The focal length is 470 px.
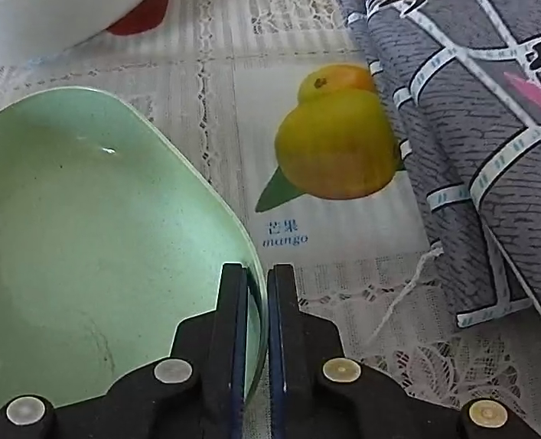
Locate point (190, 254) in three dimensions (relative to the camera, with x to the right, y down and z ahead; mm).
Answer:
(-26, 12, 153)

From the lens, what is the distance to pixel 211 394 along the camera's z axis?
0.255ft

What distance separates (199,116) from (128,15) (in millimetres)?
94

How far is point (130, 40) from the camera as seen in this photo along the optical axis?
23.3 cm

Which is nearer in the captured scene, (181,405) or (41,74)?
(181,405)

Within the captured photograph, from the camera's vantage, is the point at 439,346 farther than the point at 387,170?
No

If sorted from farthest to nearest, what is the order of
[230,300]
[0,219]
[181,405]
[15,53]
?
[15,53], [0,219], [230,300], [181,405]

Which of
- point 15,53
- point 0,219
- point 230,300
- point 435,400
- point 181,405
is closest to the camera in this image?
point 181,405

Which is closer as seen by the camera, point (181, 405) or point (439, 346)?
point (181, 405)

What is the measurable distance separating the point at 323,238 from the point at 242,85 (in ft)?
0.27

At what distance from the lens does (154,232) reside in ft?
0.53

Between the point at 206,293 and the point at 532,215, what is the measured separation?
0.10 m

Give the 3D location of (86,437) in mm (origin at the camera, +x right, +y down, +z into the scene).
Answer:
(-30, 37, 68)

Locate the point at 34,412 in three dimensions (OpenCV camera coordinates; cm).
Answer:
(-3.8, 3.3, 6.7)

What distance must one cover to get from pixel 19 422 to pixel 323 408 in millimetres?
51

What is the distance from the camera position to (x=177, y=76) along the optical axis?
0.21 metres

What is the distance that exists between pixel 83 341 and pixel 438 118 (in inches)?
5.80

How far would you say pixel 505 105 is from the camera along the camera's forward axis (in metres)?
0.13

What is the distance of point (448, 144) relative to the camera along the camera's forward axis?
0.478ft

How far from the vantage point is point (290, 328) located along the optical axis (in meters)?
0.09

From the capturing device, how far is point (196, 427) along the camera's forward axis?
0.235 feet

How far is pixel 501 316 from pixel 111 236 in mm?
142

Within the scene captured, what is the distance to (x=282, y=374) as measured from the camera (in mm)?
82
